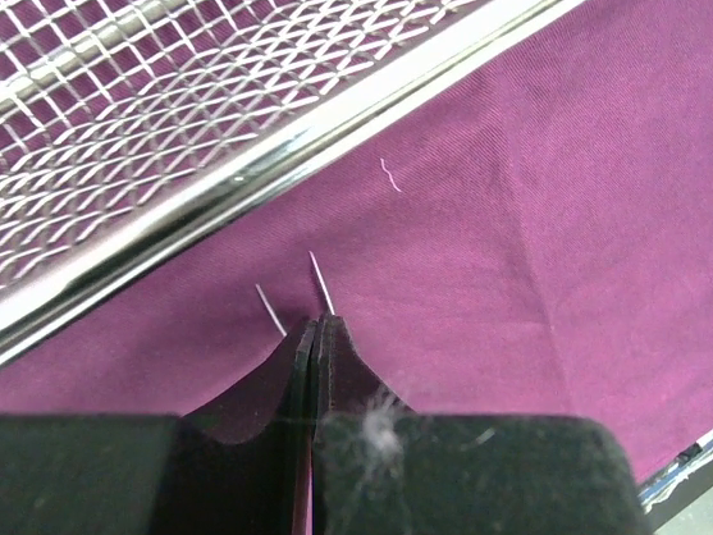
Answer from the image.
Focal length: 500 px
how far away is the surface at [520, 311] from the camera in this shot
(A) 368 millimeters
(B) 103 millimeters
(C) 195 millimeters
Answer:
C
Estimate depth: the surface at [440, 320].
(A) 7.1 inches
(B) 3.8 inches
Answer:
A
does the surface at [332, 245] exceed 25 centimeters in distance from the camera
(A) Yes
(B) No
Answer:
B
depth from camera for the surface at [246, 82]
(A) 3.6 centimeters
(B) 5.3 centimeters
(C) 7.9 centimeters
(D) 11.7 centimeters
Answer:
C
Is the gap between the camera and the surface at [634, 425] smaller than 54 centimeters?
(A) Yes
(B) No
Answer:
A
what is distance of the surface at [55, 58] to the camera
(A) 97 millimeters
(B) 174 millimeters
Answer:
A
